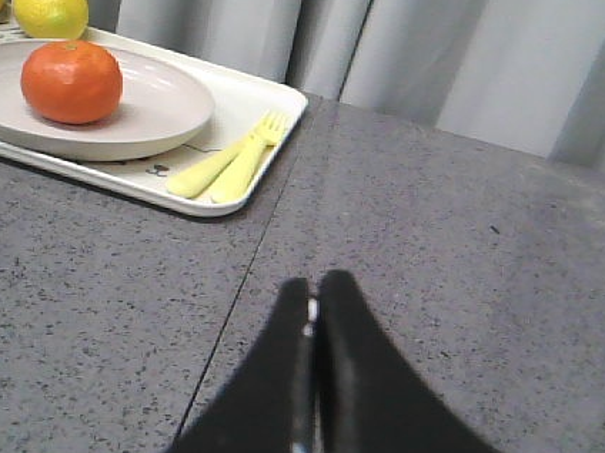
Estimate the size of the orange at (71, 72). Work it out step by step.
Physical size ≈ 6.5 cm
Opposite edges: (71, 40), (71, 123)
Apparent size = 123 - 40 = 83 px
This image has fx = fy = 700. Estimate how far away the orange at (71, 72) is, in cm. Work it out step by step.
Depth = focal length · physical size / apparent size = 700 · 6.5 / 83 = 54.8 cm
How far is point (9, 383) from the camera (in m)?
0.310
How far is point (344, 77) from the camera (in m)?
0.735
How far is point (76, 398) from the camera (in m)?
0.311
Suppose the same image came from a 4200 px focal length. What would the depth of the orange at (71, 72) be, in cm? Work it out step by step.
Depth = focal length · physical size / apparent size = 4200 · 6.5 / 83 = 328.9 cm
